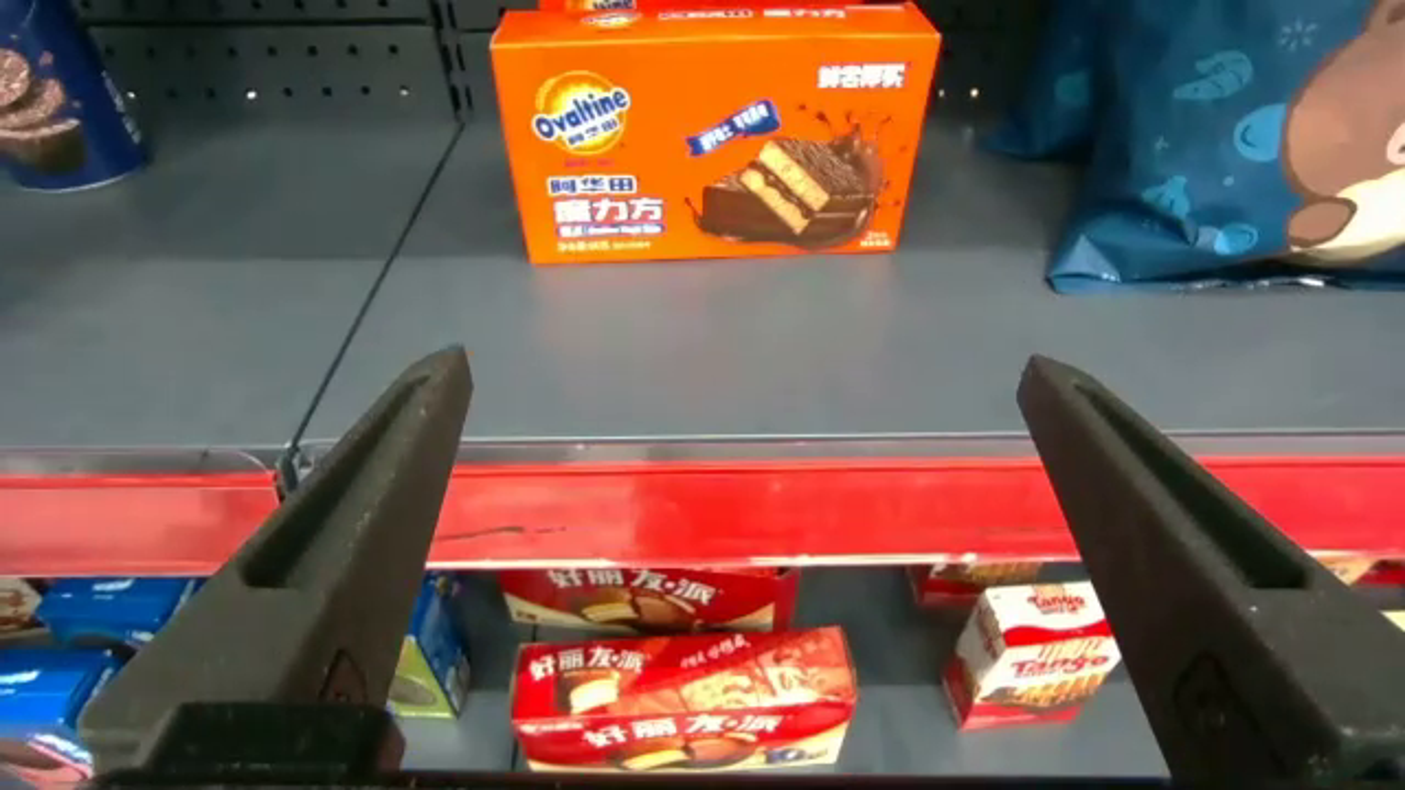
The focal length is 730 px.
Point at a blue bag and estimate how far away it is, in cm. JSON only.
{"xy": [1230, 143], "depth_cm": 28.5}
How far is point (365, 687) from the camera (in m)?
0.083
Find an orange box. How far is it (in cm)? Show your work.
Position in the image: (714, 132)
Edge pixels: (507, 138), (920, 129)
Size in pixels = √((920 - 507)² + (138 - 129)²) = 413 px
True size ≈ 17.4 cm
Depth = focal length · true size / size in pixels = 730 · 17.4 / 413 = 30.8 cm
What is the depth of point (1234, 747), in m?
0.075
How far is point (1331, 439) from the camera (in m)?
0.257
